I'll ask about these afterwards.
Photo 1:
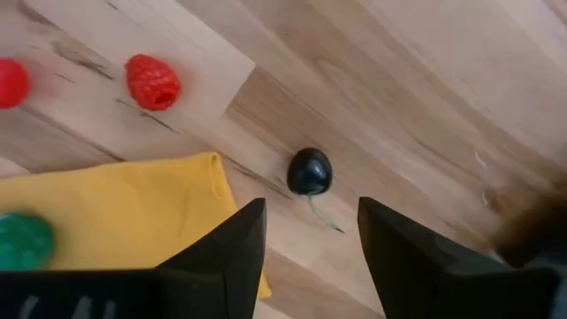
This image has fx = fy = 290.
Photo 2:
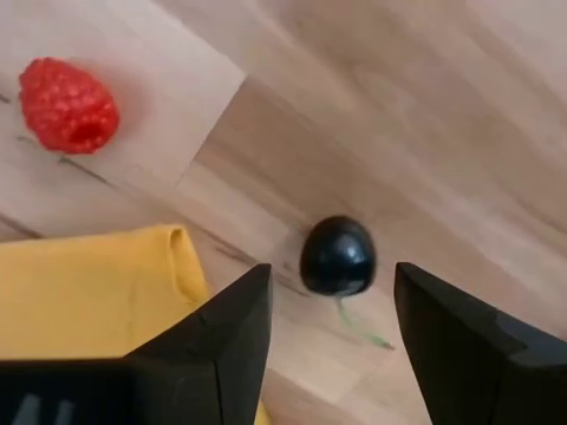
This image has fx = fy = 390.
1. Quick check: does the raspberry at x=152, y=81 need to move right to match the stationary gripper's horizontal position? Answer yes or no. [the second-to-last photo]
yes
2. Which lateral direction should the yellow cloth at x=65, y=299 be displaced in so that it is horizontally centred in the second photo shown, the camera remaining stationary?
right
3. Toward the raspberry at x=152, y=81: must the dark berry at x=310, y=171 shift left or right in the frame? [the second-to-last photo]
left
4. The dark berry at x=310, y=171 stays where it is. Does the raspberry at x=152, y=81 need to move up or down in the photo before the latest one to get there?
down
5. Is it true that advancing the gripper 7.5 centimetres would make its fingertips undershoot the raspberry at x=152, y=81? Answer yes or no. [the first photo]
no
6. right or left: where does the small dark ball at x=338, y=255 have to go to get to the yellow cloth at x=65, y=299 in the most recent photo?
left
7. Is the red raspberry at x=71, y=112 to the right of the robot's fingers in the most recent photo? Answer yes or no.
no
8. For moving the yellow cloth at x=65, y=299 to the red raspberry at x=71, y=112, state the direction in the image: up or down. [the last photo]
up
